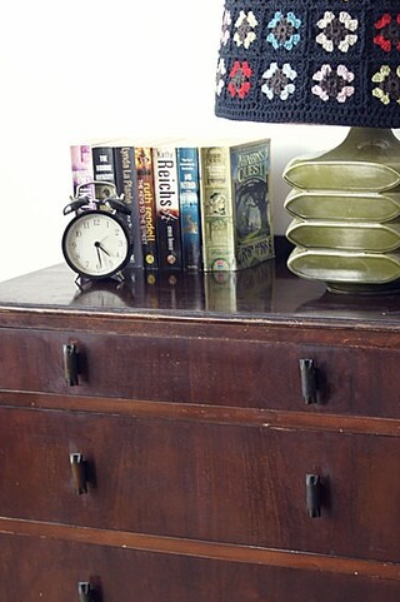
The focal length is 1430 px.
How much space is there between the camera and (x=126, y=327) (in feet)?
6.22

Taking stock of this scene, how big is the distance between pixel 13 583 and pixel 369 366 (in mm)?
663

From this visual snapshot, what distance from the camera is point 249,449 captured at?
1.84 metres

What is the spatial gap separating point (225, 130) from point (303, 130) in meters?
0.13

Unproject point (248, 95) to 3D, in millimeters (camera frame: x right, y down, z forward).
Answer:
(61, -260, 1829)

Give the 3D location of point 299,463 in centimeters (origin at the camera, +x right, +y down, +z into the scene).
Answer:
(13, 21, 181)

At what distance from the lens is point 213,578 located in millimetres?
1900

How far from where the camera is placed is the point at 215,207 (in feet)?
6.81

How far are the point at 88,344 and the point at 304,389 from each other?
33 cm

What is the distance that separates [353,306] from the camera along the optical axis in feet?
5.98

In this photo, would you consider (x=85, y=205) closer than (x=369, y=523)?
No

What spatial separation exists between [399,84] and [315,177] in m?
0.19

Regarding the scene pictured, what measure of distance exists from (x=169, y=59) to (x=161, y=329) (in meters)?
0.62

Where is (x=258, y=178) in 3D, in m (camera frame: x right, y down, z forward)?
(0.09, -0.18, 2.14)

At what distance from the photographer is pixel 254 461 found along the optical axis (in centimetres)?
184

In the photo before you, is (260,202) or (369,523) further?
(260,202)

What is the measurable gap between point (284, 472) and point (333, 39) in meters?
0.54

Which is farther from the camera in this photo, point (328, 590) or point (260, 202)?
point (260, 202)

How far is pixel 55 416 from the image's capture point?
1.98 m

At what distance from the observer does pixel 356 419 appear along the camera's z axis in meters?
1.76

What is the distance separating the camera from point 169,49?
7.59 feet
